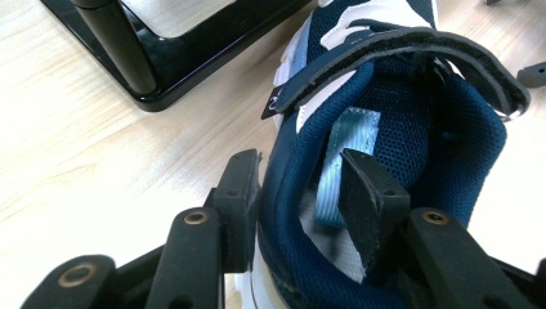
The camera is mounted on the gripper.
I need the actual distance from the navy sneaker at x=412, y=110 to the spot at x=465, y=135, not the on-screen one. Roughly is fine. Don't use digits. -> One inch
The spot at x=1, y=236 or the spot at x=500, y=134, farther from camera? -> The spot at x=1, y=236
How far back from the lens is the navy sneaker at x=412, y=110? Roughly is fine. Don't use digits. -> Four inches
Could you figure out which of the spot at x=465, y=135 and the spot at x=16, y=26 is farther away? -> The spot at x=16, y=26
